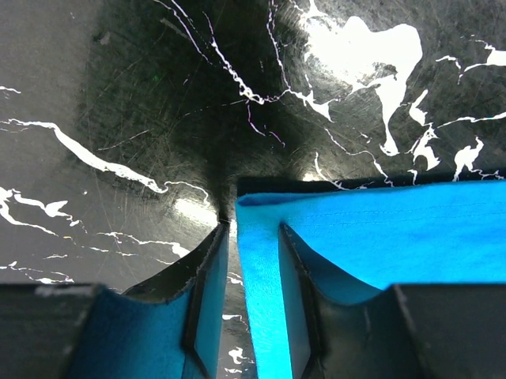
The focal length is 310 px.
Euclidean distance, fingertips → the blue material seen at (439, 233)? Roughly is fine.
approx 4 in

